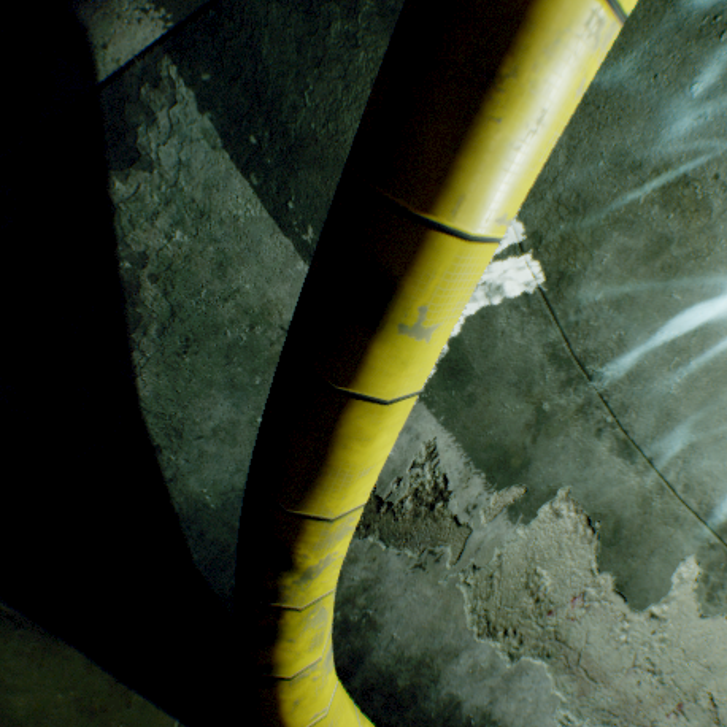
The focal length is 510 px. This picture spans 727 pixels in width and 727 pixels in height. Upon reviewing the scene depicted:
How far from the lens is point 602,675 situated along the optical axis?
3332 mm

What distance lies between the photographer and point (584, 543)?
338 cm

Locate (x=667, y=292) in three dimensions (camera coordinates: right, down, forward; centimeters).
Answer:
(177, -41, 296)

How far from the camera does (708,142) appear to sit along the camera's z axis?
2.46 m

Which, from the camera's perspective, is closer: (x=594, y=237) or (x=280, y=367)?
(x=280, y=367)

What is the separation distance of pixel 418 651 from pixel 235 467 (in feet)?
5.91

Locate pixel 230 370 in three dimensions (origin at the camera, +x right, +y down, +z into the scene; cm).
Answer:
(-58, 3, 223)

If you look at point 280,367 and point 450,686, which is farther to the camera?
point 450,686

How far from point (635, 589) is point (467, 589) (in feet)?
3.93

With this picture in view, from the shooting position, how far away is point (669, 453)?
3358 millimetres

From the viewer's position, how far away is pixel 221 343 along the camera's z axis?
2.16 m

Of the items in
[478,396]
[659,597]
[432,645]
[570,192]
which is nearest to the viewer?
[570,192]

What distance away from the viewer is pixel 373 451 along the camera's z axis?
1504 mm

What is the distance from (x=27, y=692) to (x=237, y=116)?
2.23 meters

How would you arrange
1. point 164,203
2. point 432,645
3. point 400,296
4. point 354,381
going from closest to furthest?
point 400,296 < point 354,381 < point 164,203 < point 432,645

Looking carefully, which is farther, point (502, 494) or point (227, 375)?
point (502, 494)

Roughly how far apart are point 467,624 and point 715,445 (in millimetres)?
2011

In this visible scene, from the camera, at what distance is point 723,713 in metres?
3.25

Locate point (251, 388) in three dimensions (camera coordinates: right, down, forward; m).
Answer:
(-0.51, 0.12, 2.31)

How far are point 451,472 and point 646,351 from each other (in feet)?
4.67

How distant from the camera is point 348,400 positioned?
1355 millimetres

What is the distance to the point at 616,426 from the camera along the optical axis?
3.31 m

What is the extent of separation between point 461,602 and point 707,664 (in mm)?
1739
